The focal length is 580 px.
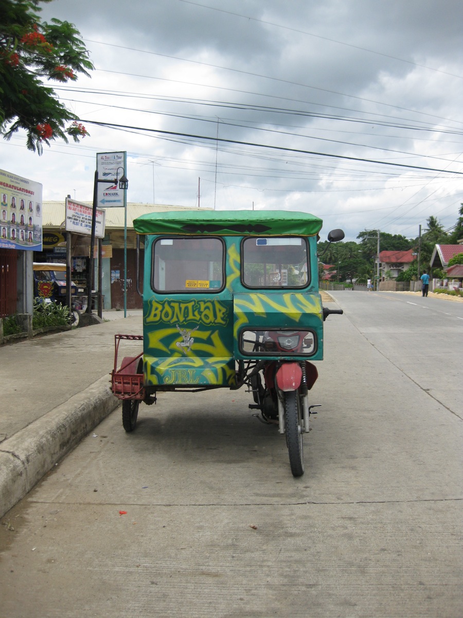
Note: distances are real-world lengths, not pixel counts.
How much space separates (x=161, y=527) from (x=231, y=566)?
715 mm

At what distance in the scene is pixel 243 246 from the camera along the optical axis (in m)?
5.55

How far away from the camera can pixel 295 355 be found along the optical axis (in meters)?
5.08

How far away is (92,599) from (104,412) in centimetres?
417

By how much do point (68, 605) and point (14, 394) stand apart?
4379mm

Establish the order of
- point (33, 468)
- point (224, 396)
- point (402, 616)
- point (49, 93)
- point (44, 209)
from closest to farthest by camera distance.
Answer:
point (402, 616) < point (33, 468) < point (224, 396) < point (49, 93) < point (44, 209)

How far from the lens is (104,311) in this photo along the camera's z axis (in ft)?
82.6

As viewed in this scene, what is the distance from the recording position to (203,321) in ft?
18.0

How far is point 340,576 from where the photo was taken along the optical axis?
10.8 feet

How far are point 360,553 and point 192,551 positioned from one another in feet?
3.40

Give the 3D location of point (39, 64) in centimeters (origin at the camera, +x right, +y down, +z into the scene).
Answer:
(-306, -389, 928)

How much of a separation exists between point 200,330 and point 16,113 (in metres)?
6.34

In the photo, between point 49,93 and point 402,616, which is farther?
point 49,93

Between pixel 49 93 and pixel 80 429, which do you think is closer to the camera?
pixel 80 429

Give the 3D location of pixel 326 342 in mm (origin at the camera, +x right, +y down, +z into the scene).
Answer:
(2349, 829, 14328)

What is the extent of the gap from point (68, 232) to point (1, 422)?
11.1 m

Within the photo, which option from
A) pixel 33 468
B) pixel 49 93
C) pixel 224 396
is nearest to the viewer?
pixel 33 468

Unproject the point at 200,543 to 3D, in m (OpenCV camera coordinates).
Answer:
(-0.20, 1.50, 3.72)

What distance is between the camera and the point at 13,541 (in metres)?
3.79

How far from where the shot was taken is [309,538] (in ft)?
12.3

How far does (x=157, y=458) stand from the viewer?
5.46 m

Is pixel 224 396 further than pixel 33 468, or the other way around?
pixel 224 396

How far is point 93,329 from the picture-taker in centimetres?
1541
